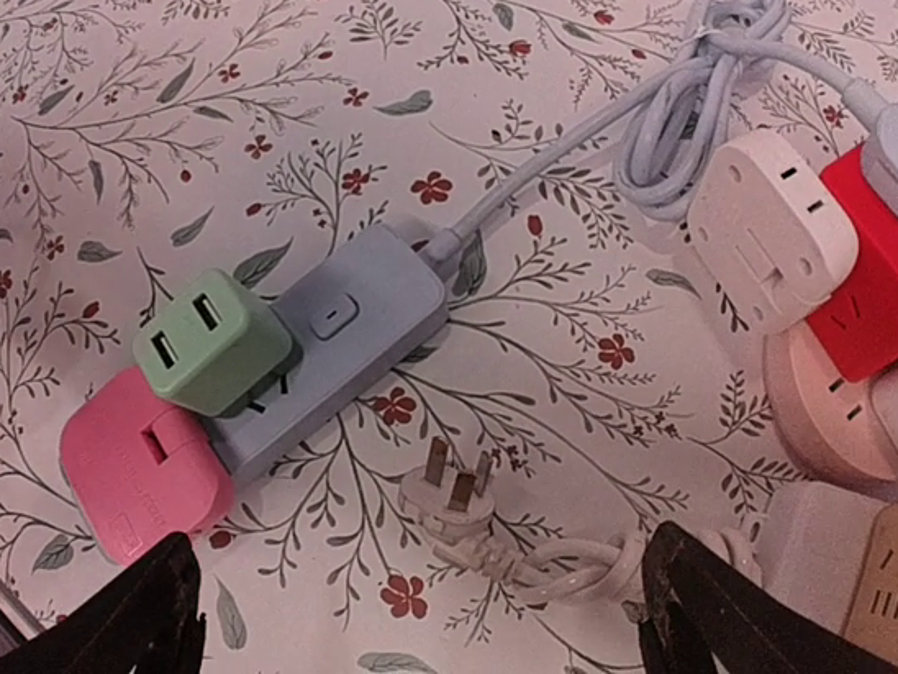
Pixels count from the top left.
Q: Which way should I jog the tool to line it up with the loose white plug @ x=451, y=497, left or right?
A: right
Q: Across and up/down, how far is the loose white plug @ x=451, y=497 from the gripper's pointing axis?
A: 1.1 cm right, 5.0 cm down
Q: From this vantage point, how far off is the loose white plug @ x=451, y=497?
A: around 17.2 cm
